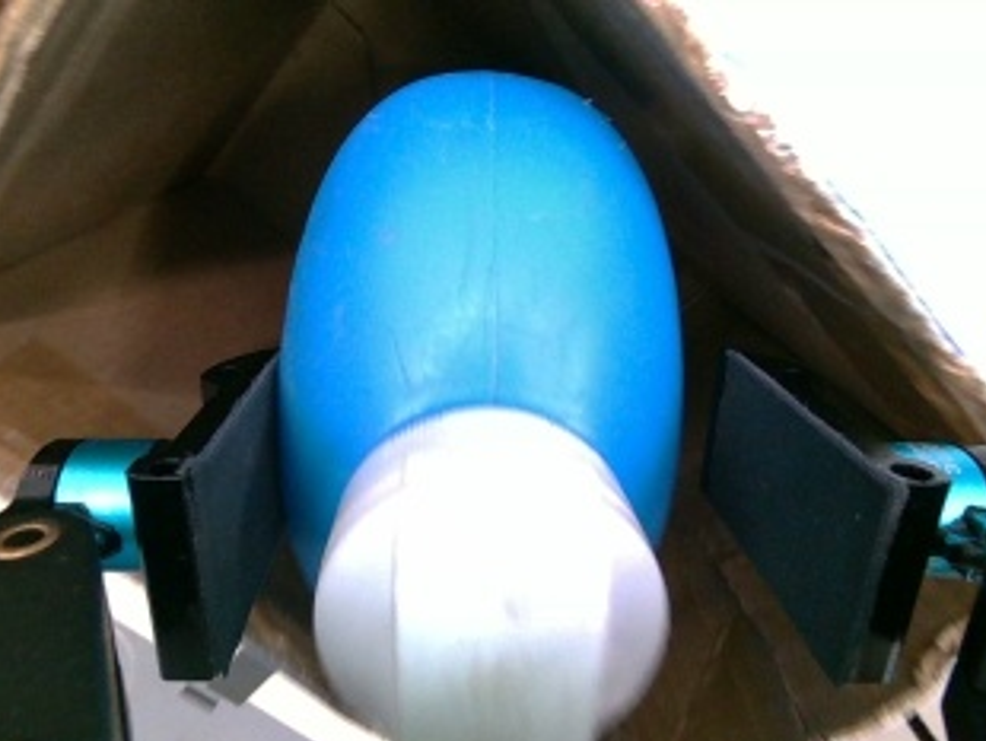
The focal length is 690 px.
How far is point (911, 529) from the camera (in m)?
0.07
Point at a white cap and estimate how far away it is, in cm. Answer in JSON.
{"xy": [491, 589], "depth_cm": 6.2}
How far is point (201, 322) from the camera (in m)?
0.16
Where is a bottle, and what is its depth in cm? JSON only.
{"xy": [481, 357], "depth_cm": 8.0}
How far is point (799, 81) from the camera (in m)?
0.22
